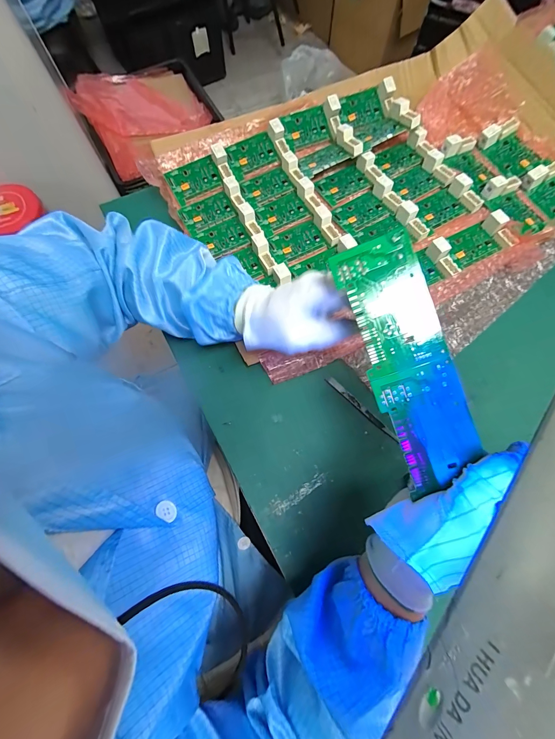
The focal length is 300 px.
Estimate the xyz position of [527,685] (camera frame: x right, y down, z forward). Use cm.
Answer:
(7.7, 9.8, 9.3)

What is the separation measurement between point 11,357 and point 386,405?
0.881 feet

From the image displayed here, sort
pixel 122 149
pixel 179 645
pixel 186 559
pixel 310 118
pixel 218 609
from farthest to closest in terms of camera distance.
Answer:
1. pixel 122 149
2. pixel 310 118
3. pixel 218 609
4. pixel 186 559
5. pixel 179 645

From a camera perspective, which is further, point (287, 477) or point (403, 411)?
point (287, 477)

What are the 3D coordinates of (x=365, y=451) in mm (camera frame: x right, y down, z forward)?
(104, 97, 354)

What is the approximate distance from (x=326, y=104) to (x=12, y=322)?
540 mm

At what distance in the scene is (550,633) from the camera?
0.09 metres

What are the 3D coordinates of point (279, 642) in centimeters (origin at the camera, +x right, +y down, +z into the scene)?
(0.2, 26.4, 29.1)

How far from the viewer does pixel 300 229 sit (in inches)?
17.09

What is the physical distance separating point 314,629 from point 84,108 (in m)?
1.57

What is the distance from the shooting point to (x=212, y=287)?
29.8 cm

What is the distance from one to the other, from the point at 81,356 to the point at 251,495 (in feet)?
0.74

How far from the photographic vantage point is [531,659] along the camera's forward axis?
0.310ft

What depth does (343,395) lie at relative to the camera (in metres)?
0.37

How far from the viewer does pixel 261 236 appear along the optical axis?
0.41 metres

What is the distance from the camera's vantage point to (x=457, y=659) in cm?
10.8

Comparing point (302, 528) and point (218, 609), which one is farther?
point (218, 609)

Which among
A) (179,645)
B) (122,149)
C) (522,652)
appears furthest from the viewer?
(122,149)

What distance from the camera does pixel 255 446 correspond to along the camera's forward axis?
1.162ft

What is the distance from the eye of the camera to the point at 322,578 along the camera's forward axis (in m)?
0.27

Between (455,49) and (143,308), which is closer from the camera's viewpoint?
(143,308)

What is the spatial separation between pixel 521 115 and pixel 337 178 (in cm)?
30.0

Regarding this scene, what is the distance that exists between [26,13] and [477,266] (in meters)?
1.97
